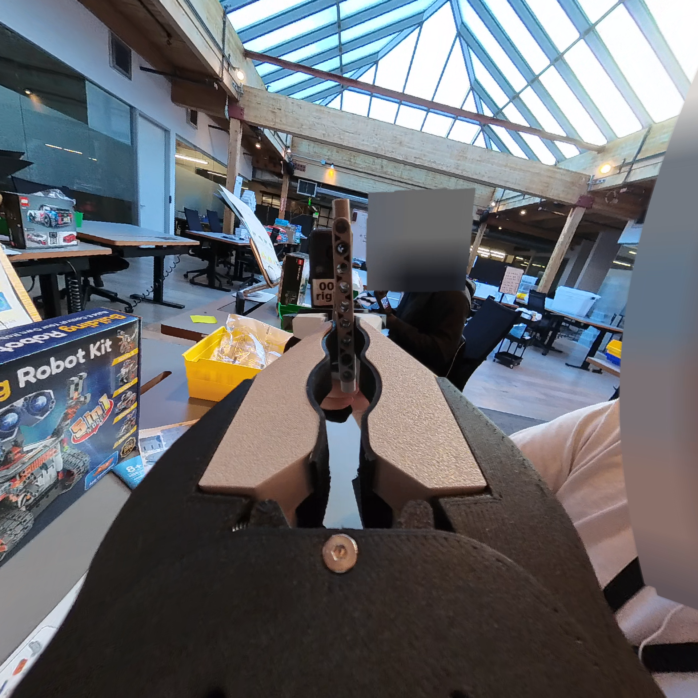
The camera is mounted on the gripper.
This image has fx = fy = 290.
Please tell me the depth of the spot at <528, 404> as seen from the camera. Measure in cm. About 289.8cm.
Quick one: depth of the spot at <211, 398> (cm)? About 63.2cm.
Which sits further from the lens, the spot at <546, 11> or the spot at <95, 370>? The spot at <546, 11>.
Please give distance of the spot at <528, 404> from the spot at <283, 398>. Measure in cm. About 337.6cm.
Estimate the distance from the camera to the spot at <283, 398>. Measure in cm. About 8.8cm.
